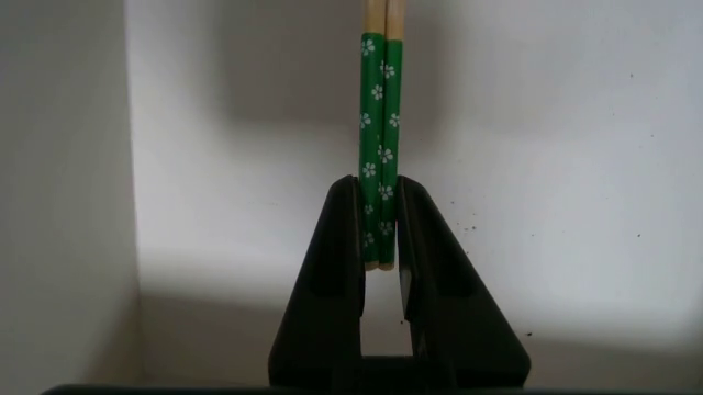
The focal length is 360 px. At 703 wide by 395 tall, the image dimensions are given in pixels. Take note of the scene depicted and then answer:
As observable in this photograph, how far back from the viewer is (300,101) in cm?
15.3

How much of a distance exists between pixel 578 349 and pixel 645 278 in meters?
0.053

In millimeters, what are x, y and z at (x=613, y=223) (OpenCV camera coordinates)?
(127, 13, 172)

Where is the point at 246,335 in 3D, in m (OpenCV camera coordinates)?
(-0.057, 0.077, 0.199)

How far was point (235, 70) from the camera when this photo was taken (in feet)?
0.487

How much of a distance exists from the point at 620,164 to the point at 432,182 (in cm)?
8.5

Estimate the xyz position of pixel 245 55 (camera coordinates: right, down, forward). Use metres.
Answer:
(-0.043, -0.058, 0.146)

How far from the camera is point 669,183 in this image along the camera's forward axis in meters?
0.166

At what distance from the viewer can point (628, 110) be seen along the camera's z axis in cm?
15.3

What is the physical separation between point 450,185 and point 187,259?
0.437ft

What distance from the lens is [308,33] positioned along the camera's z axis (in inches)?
5.65

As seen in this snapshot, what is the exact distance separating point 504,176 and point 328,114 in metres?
0.084

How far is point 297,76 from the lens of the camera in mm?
149

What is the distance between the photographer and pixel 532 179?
16.4 cm

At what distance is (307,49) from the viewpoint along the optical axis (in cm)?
14.6

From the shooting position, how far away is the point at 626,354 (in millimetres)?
203

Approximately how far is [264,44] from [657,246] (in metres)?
0.209
